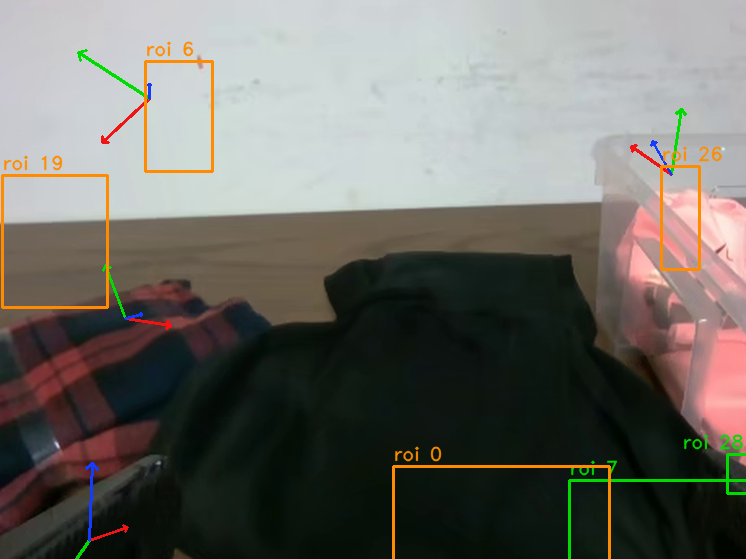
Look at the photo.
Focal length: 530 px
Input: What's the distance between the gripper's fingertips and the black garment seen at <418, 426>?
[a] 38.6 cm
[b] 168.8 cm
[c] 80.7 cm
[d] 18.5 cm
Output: d
